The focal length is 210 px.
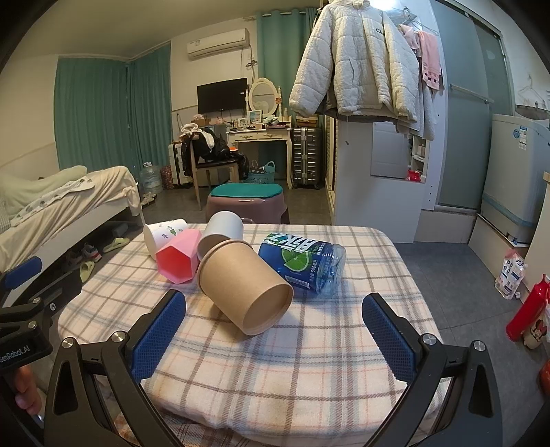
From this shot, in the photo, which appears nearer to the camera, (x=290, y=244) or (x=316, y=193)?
(x=290, y=244)

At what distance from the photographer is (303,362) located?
0.188 metres

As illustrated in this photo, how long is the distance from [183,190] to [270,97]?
1.657 metres

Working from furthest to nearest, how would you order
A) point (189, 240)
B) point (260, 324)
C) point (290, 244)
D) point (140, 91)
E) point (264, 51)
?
point (140, 91)
point (264, 51)
point (189, 240)
point (290, 244)
point (260, 324)

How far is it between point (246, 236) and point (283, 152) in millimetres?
2124

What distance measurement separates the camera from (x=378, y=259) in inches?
13.28

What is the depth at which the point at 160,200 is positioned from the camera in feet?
7.614

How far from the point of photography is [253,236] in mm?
430

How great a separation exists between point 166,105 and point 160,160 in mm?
918

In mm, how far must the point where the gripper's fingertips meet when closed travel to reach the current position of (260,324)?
114

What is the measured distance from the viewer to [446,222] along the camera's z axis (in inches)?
46.00

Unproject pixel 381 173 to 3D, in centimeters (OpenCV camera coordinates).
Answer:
(63.2, -34.3, 111.8)

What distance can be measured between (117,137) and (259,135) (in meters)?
2.494

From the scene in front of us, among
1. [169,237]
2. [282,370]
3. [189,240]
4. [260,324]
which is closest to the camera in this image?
[282,370]

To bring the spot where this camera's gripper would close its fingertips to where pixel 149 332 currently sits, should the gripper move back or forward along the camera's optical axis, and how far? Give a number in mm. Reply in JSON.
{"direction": "back", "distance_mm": 62}

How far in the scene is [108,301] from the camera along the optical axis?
0.255 metres

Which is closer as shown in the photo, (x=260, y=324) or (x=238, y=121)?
(x=260, y=324)

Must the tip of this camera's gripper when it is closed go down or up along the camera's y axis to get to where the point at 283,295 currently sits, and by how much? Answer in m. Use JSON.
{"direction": "down", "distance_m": 0.036}

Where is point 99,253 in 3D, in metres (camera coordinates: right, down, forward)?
(-1.349, 0.175, 1.213)

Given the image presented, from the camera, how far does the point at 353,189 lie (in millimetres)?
1176

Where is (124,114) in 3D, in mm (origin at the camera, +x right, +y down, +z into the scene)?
(-2559, -1980, 2515)

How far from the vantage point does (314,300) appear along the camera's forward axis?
27.0 centimetres

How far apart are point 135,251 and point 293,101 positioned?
2.775 feet

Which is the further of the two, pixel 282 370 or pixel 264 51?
pixel 264 51

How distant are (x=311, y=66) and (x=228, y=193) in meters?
0.699

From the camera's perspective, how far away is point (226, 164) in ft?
5.780

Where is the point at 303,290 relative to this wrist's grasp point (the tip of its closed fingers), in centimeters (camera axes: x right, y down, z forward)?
(3.9, 4.7, 16.0)
